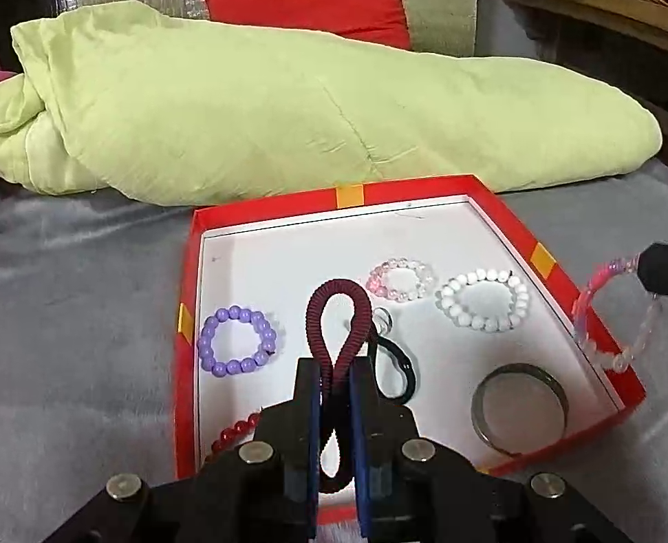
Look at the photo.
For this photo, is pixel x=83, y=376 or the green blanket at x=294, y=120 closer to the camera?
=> Pixel x=83, y=376 sits closer.
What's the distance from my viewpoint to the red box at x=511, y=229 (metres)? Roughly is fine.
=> 0.34 metres from the camera.
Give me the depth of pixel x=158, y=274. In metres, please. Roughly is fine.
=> 0.35 metres.
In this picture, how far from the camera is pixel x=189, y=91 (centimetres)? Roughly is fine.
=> The depth is 33 centimetres.
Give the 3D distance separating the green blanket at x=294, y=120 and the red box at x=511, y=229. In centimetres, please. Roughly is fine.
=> approx 21 centimetres
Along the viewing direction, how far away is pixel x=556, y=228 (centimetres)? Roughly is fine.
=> Depth: 37 centimetres.
